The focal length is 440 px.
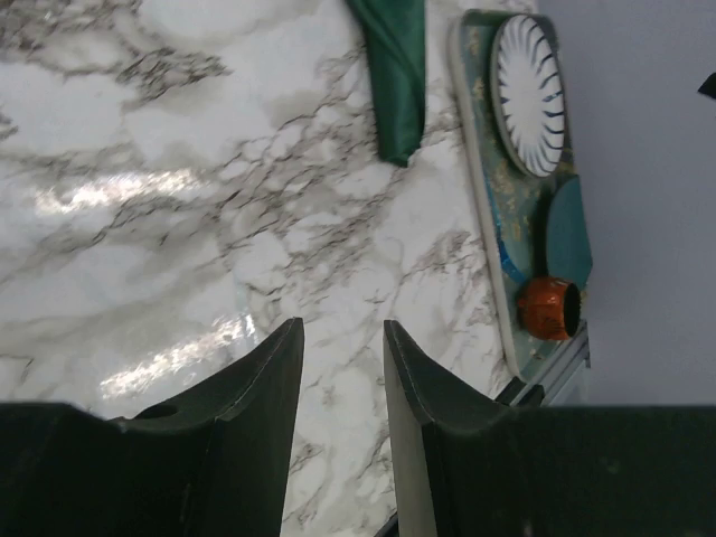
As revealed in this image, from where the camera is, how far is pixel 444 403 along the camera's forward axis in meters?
0.080

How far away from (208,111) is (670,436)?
278 millimetres

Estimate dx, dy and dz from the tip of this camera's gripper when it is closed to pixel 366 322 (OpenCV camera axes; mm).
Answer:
(11, 22, 215)

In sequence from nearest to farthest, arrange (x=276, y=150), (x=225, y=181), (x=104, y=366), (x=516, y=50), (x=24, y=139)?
(x=24, y=139) < (x=104, y=366) < (x=225, y=181) < (x=276, y=150) < (x=516, y=50)

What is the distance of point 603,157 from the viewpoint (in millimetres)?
672

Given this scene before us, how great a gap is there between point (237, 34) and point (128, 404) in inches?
9.04

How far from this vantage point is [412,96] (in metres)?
0.364

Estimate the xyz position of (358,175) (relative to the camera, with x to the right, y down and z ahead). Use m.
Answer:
(-0.002, -0.080, 0.357)

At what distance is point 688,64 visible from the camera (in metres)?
0.577

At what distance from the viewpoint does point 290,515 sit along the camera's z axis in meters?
0.307

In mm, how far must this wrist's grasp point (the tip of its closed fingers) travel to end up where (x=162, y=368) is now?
143

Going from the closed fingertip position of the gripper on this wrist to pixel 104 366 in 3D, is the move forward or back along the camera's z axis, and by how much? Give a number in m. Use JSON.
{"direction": "forward", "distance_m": 0.071}

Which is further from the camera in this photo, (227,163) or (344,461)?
(344,461)

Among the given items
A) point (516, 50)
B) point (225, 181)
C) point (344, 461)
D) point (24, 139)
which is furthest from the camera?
point (516, 50)

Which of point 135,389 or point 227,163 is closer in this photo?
point 135,389

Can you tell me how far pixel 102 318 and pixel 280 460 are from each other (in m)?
0.159

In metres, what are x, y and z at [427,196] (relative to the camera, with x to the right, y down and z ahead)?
(0.065, -0.076, 0.428)

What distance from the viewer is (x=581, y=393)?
76.3cm

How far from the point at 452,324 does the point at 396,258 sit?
0.380 ft

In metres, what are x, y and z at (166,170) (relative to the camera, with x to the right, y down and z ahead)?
(-0.109, -0.058, 0.243)

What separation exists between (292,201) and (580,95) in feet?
1.874

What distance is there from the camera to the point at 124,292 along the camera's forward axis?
228 millimetres

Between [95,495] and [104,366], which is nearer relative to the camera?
[95,495]

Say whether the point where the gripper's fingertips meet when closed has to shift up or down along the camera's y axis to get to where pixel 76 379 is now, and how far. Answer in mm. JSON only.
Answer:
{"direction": "down", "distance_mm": 33}

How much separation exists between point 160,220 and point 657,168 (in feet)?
2.235

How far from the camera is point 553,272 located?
0.598 m

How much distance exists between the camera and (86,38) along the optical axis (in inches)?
8.41
